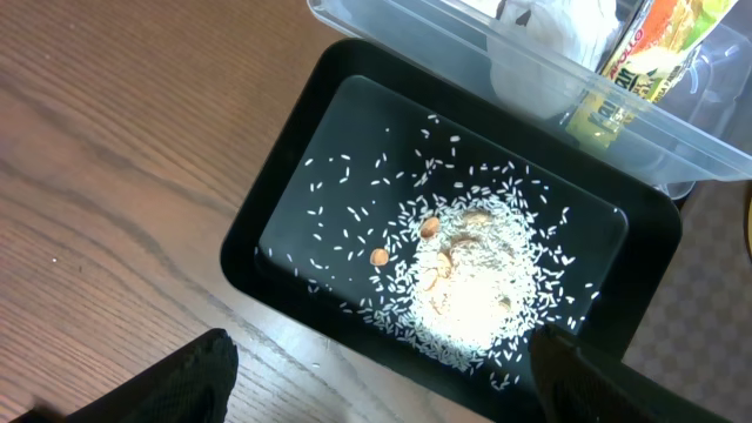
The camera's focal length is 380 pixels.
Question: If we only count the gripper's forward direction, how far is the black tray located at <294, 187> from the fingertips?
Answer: 19.7 centimeters

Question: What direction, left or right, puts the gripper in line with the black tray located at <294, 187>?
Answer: left

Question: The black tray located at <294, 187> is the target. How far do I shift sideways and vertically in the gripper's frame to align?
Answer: 6.4 centimeters left and 3.8 centimeters down

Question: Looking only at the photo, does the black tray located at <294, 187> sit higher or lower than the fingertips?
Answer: higher

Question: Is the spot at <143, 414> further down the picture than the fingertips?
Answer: yes

